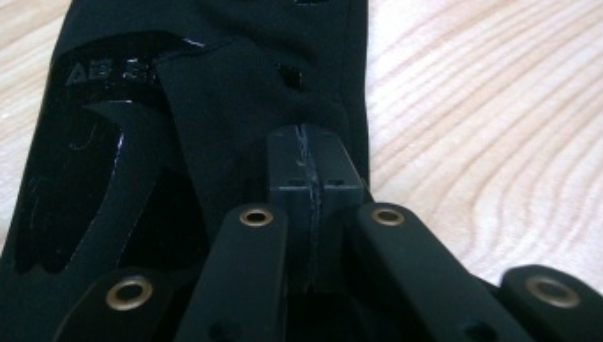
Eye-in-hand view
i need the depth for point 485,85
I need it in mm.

~130 millimeters.

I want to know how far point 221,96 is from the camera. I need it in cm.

~10.4 centimeters.

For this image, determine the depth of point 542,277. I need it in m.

~0.064 meters.

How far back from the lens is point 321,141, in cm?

~9.9 centimeters.

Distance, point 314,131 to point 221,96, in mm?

~28 millimeters.

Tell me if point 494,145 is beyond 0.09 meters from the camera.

Yes.

